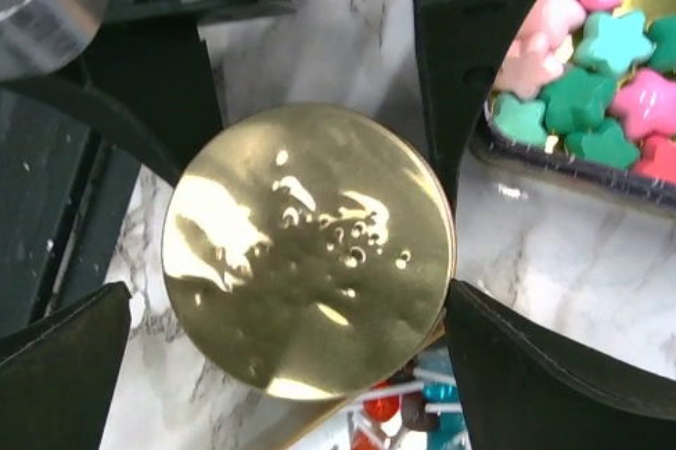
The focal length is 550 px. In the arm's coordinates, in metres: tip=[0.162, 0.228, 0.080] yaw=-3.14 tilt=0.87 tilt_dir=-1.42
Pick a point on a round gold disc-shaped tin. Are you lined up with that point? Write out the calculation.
Round gold disc-shaped tin: at (309, 238)
Where the gripper would land if lowered vertically: (285, 295)
Gap right in the picture ~ 0.007 m
Gap up in the picture ~ 0.015 m
Picture right, in the arm's axes = (cos(yaw), sin(yaw)) = (cos(-3.14), sin(-3.14)) = (-1.000, -0.002)
Picture up, in the arm's axes = (-sin(yaw), cos(yaw)) = (0.002, -1.000)
Move = gap right * picture right + gap up * picture up = 0.007 * (-1.000, -0.002) + 0.015 * (0.002, -1.000) = (-0.007, -0.015) m
Goal = tip + move = (0.162, 0.228) + (-0.007, -0.015) = (0.155, 0.213) m
Distance to move = sqrt((-0.007)**2 + (-0.015)**2) = 0.017 m
Lined up (within 0.02 m)? 0.017 < 0.02, so yes
